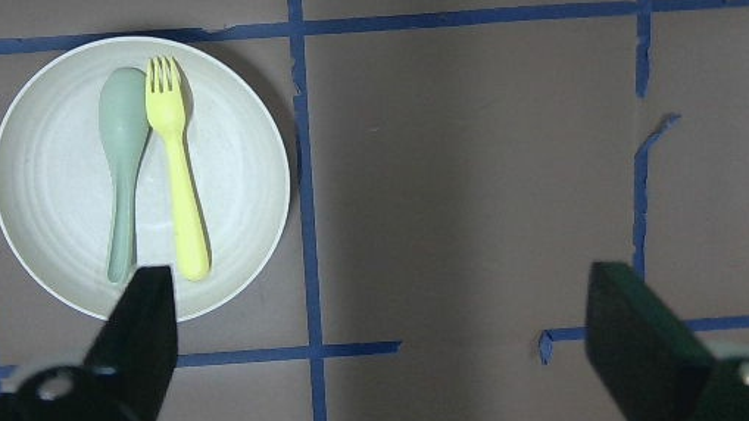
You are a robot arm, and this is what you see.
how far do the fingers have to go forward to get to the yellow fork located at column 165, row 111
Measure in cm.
Looks like 29.1 cm.
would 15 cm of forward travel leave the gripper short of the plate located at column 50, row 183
Yes.
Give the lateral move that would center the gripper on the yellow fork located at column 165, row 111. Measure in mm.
Just about 126 mm left.
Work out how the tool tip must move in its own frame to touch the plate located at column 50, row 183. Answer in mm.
Shift 212 mm left, 73 mm down and 304 mm forward.
